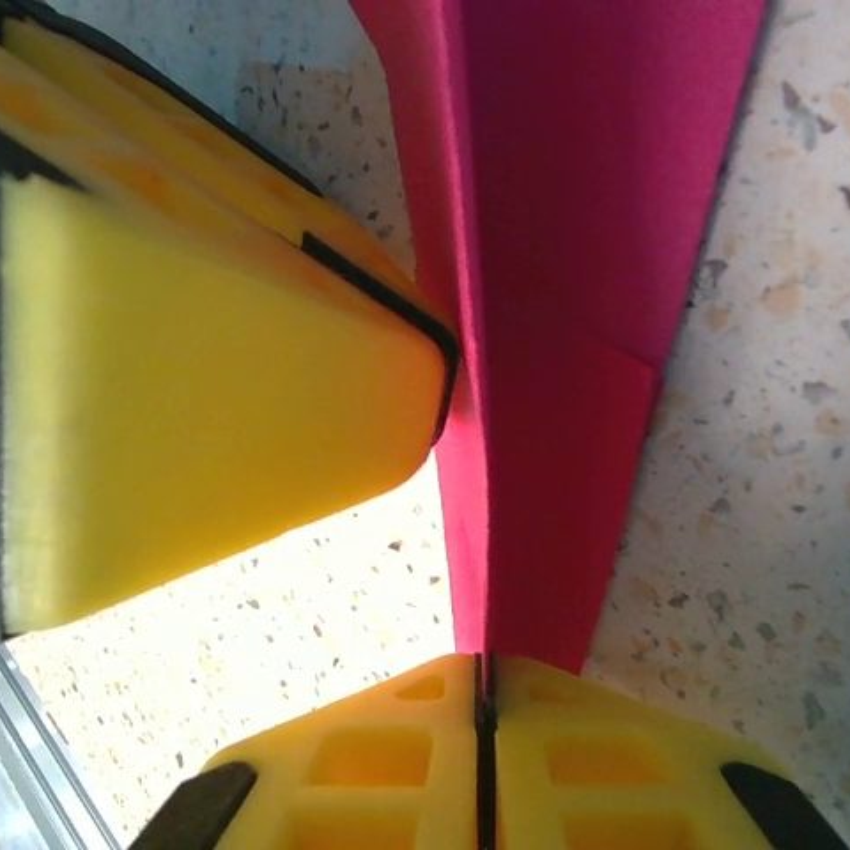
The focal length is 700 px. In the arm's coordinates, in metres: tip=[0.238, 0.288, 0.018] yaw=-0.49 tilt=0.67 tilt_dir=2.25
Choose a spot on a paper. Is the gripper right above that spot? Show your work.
Paper: pixel (579, 211)
Going straight down, the gripper lands at: (531, 653)
Error right in the picture ≈ 0.010 m
Error up in the picture ≈ 0.061 m
Picture right, in the arm's axes = (cos(yaw), sin(yaw)) = (cos(-0.49), sin(-0.49)) = (0.882, -0.471)
Picture up, in the arm's axes = (-sin(yaw), cos(yaw)) = (0.471, 0.882)
Move = error right · picture right + error up · picture up = 0.010 · (0.882, -0.471) + 0.061 · (0.471, 0.882) = (0.038, 0.049) m
Target = tip + move = (0.238, 0.288) + (0.038, 0.049) = (0.276, 0.337) m
Distance to move = √(0.038² + 0.049²) = 0.062 m
Lined up (within 0.02 m)? 0.062 ≥ 0.02, so no
